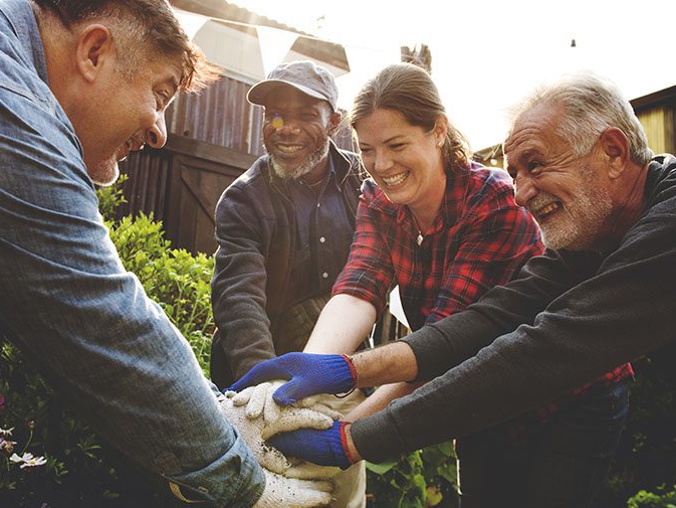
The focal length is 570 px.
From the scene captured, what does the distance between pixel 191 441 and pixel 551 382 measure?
1.10m

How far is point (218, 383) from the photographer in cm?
324

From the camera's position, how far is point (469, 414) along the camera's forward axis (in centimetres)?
182

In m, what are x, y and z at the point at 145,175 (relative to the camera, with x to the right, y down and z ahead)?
(-2.40, -0.98, 6.89)

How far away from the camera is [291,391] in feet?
6.50

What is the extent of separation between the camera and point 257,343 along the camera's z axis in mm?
2812

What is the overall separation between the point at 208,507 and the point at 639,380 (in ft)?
13.8

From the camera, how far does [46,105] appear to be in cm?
121

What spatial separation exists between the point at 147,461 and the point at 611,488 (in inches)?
194

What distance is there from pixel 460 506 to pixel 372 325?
0.87 m

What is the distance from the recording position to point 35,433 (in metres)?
2.61

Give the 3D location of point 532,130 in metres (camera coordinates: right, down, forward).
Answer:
(0.71, -0.46, 2.14)

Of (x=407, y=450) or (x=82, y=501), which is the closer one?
(x=407, y=450)

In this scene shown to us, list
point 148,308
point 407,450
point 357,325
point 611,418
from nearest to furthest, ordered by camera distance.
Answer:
point 148,308 → point 407,450 → point 611,418 → point 357,325

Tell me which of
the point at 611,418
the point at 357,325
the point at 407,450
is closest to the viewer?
the point at 407,450

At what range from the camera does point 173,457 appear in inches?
50.7

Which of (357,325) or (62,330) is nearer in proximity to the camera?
(62,330)

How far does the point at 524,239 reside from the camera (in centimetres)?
252

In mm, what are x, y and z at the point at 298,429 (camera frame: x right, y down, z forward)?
(-139, 608, 1990)

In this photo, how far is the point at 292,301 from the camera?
10.9 feet

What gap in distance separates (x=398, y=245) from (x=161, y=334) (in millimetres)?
1633

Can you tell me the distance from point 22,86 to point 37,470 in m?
2.00
